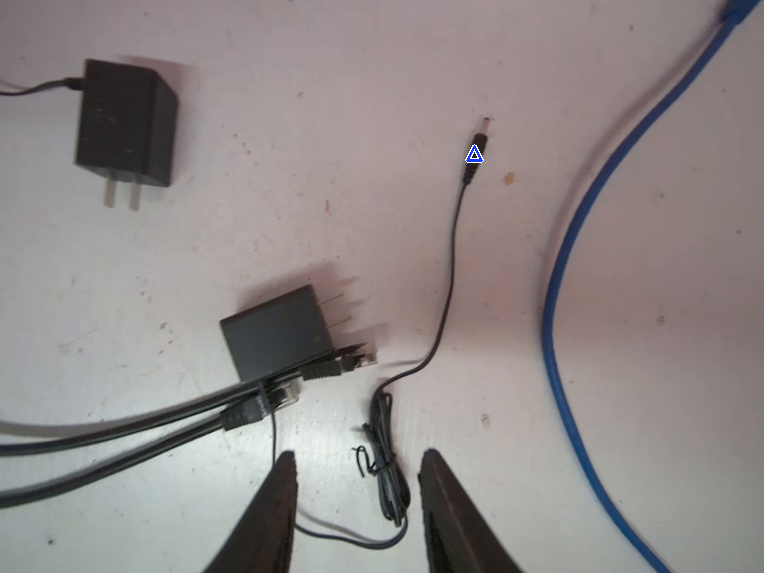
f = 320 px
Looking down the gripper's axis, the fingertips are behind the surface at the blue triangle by 13.7 centimeters.
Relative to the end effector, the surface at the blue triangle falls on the right.
